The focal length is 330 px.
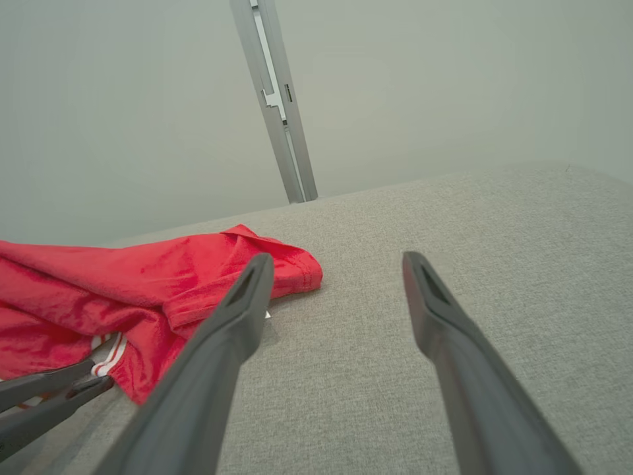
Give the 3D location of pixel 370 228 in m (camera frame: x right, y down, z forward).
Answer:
(0.063, -0.010, 0.369)

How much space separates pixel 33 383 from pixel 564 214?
48.3 centimetres

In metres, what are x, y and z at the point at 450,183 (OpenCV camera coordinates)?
(0.186, -0.074, 0.443)

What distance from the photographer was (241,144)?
2.396 ft

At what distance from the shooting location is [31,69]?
646 mm

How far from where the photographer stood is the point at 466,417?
0.202 ft

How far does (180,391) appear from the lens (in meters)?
0.064

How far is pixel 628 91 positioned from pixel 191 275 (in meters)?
0.941

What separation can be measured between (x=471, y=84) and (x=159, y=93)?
649mm

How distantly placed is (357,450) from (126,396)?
0.580ft

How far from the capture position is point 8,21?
1.974ft

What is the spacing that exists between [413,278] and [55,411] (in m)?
0.246

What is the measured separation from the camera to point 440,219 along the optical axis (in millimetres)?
358

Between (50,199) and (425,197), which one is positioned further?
(50,199)

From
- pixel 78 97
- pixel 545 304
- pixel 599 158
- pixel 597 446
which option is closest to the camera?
pixel 597 446

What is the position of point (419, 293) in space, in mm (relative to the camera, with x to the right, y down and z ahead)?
(29, 16, 89)

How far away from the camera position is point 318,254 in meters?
0.342

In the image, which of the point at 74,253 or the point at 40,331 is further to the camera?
the point at 74,253

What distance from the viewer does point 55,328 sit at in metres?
0.279

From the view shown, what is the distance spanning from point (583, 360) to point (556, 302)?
0.050 m

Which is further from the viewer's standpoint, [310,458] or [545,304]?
[545,304]

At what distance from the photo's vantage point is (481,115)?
0.695 metres

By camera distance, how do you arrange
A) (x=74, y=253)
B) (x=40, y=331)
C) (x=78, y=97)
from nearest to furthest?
(x=40, y=331) → (x=74, y=253) → (x=78, y=97)
